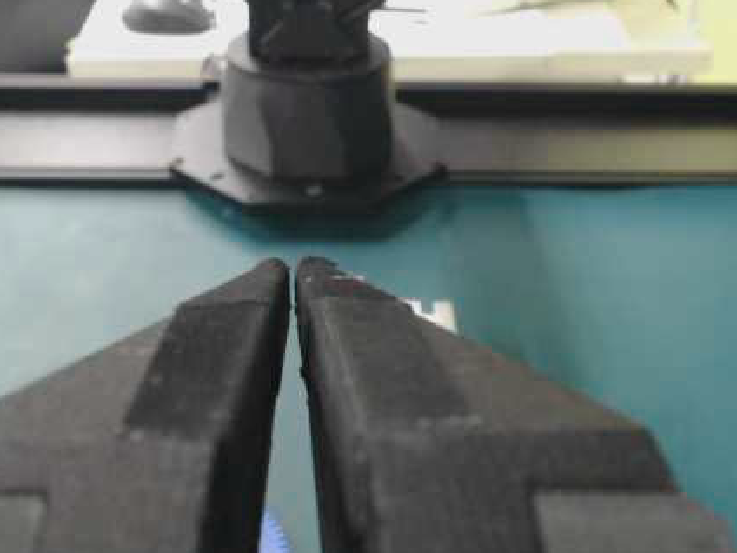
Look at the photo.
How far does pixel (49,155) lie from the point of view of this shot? 74.1 centimeters
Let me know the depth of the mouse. 102.7 centimeters
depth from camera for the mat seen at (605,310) 60.2 centimeters
